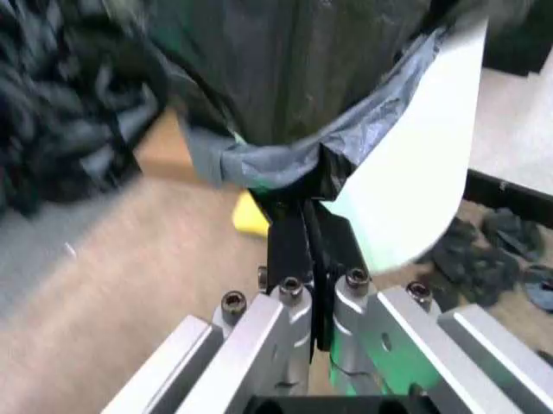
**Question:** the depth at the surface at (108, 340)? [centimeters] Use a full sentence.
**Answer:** The z-distance from the camera to the surface at (108, 340) is 48.6 centimetres.

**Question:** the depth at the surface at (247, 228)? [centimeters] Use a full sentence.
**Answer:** The z-distance from the camera to the surface at (247, 228) is 57.5 centimetres.

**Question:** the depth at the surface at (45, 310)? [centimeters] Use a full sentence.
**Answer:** The z-distance from the camera to the surface at (45, 310) is 53.4 centimetres.

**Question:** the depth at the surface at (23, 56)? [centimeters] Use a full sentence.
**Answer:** The z-distance from the camera to the surface at (23, 56) is 63.8 centimetres.

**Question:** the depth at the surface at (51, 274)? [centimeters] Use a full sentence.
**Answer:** The z-distance from the camera to the surface at (51, 274) is 57.9 centimetres.

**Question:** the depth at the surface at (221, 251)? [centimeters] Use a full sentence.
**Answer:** The z-distance from the camera to the surface at (221, 251) is 56.0 centimetres.

